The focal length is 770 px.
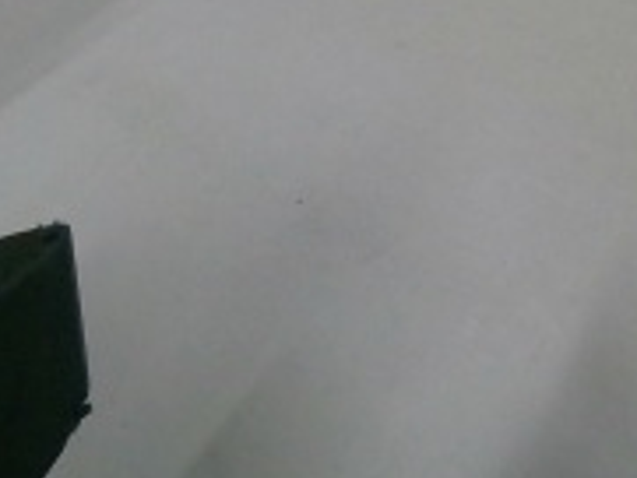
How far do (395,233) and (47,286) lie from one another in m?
0.081

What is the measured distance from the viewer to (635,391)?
0.437 feet

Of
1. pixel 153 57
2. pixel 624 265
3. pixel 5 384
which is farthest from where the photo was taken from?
pixel 153 57

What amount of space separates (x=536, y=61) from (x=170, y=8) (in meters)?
0.088

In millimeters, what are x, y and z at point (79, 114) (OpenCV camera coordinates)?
(-49, -26, 162)

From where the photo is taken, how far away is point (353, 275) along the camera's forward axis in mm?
144

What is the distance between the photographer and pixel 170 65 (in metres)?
0.172

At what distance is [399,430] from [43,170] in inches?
3.36

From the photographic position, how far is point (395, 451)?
126 mm

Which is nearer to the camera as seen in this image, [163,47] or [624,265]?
[624,265]

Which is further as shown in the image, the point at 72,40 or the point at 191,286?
the point at 72,40

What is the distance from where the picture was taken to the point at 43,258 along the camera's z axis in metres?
0.082

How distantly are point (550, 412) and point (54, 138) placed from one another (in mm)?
110

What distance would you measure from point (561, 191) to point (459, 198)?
22mm

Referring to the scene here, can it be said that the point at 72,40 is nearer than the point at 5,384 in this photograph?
No

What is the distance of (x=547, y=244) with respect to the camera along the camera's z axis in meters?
0.150

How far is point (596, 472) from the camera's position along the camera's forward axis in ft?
0.411

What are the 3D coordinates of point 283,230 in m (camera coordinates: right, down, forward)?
(-0.006, -0.002, 0.149)

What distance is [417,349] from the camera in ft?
0.447

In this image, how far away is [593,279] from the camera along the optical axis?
14.6 cm

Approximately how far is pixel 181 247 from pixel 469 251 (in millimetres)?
55

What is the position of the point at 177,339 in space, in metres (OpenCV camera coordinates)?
(-0.024, 0.017, 0.136)

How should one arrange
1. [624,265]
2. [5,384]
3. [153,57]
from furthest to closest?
[153,57], [624,265], [5,384]
